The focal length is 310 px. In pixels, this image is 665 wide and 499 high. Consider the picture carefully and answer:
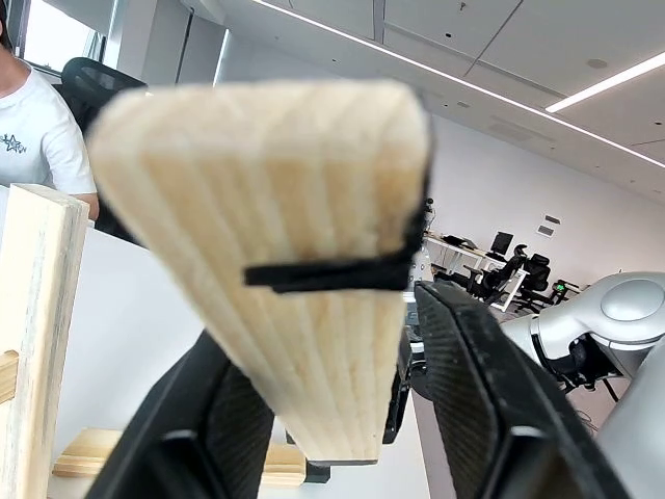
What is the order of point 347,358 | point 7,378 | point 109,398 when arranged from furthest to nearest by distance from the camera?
point 109,398 → point 7,378 → point 347,358

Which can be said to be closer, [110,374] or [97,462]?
[97,462]

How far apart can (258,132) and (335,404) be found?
2.40 inches

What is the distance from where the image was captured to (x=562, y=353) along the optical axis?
0.290m

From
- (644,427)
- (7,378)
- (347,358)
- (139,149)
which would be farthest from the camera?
(644,427)

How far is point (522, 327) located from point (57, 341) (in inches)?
14.71

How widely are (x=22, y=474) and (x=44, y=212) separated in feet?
0.526

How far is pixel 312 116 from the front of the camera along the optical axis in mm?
38

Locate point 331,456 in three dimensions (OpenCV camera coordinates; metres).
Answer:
(-0.004, 0.065, 0.109)

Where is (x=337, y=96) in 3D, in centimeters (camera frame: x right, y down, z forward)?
(-0.1, -2.2, 3.9)

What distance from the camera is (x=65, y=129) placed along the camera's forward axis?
88.3cm

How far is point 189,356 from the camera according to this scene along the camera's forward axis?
6.4cm

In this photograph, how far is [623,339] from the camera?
25.3cm

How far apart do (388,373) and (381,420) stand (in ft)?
0.088

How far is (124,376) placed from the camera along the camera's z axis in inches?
14.59

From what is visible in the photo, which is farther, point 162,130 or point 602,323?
point 602,323

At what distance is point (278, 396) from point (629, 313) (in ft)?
1.004

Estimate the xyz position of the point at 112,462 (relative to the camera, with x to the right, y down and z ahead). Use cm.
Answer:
(-3.5, 2.9, 4.7)

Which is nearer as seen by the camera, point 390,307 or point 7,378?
point 390,307

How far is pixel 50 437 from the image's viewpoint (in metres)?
0.197

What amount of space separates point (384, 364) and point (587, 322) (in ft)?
0.965

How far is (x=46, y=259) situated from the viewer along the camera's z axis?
17.6 cm

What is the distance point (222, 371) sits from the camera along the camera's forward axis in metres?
0.060
